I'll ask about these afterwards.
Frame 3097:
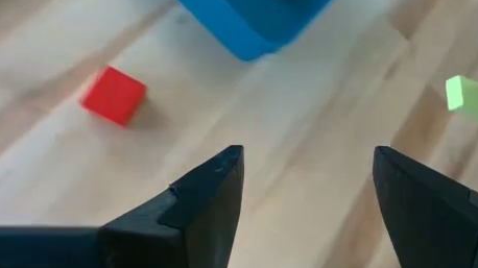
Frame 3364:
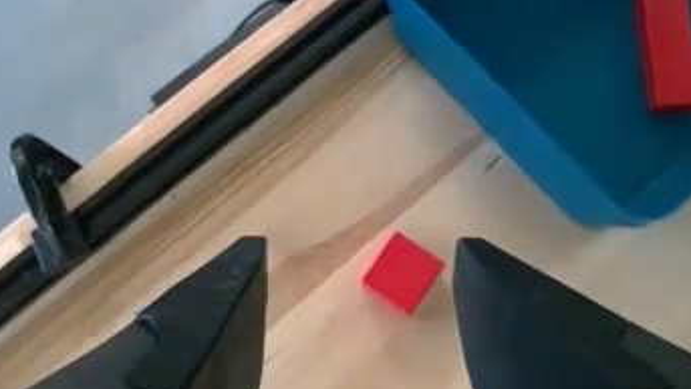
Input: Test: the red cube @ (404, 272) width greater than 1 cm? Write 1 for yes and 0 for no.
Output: 1
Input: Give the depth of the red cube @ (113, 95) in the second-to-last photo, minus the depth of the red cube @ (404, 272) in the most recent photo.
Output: -10.0 cm.
